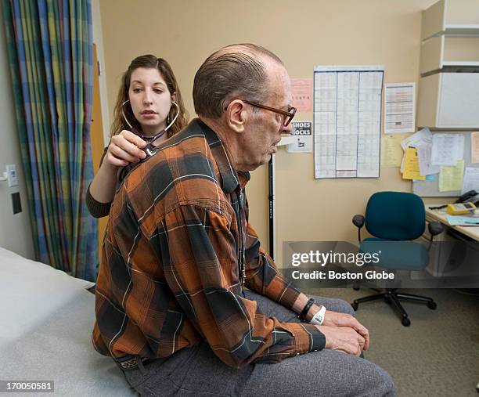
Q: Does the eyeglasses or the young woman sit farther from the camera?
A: the young woman
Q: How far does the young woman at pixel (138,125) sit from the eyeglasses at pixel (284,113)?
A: 1.9 ft
